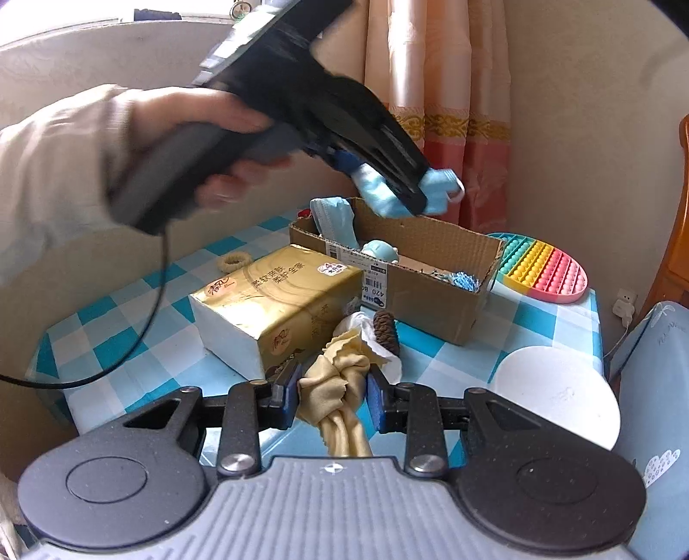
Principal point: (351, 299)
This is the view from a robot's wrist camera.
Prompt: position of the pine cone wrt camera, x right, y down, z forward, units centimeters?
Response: (4.2, 2.1, 27.1)

